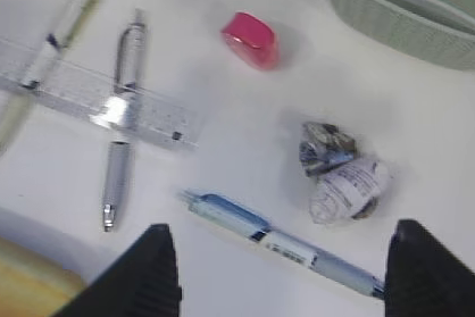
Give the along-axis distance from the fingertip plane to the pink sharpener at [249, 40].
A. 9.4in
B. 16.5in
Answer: A.
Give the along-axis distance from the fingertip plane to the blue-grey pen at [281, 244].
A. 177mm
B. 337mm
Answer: A.
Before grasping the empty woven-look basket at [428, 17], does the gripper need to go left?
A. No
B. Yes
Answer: A.
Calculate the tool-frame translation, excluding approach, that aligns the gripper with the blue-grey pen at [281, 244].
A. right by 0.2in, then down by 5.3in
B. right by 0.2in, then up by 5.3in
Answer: A.
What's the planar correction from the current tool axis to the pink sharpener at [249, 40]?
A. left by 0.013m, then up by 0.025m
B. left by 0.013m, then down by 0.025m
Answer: B.
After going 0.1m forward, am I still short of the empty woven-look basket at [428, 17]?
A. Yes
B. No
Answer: A.
